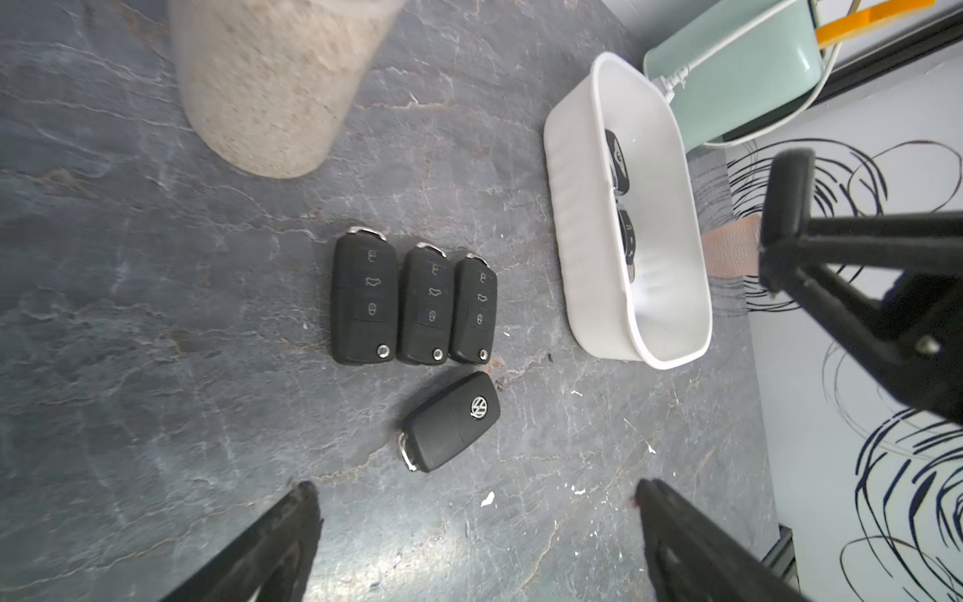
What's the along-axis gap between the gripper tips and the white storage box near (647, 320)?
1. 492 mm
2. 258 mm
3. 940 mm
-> 2
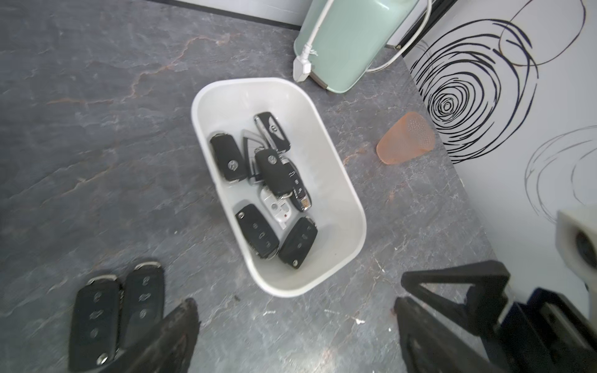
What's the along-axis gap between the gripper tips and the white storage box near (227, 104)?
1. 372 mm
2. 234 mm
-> 2
